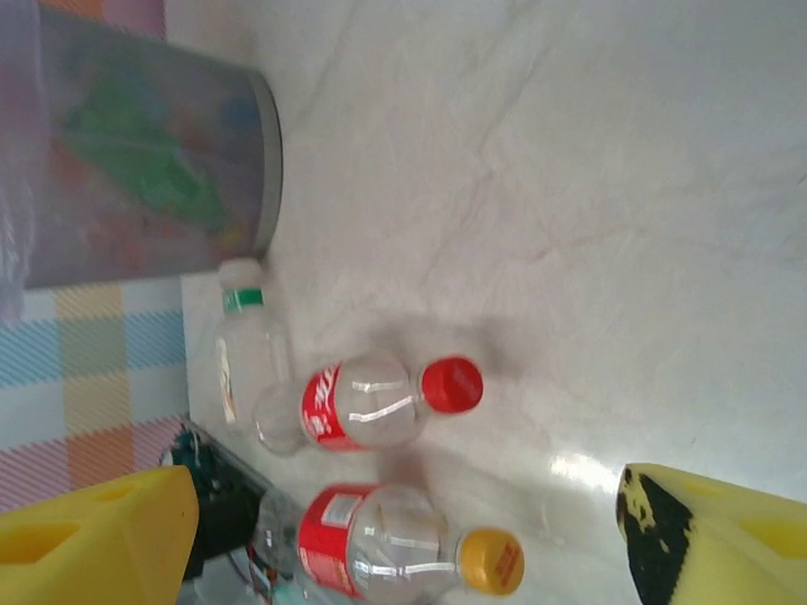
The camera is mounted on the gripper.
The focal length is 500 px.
(1) Check the distance from my fingertips to the bottle at pixel (362, 402).
Solution: About 196 millimeters.
